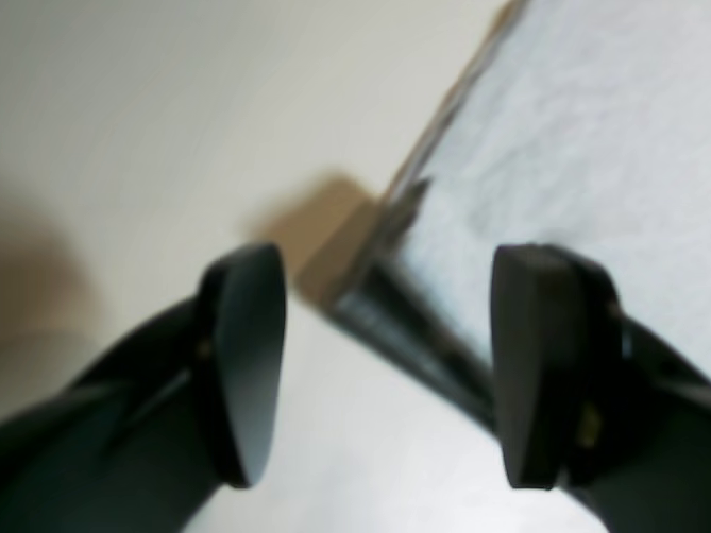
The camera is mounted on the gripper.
Along the camera's viewing axis, the spot at pixel x=96, y=160 is 17.3cm out.
The camera is separated from the spot at pixel x=531, y=109 by 26.6cm.
The vector from the spot at pixel x=354, y=159 to the spot at pixel x=666, y=531 has a length of 16.5cm.
The spot at pixel x=354, y=159 sits 21.3cm from the camera.
Looking through the camera, the spot at pixel x=666, y=531 is about 7.0cm away.
Comparing the spot at pixel x=44, y=250 with the spot at pixel x=452, y=487, the object at greater depth is the spot at pixel x=452, y=487.
Looking through the camera, the spot at pixel x=285, y=145 is about 20.2cm away.
The 3D distance between the spot at pixel x=96, y=160 and the spot at pixel x=452, y=487 comes to 14.8cm.
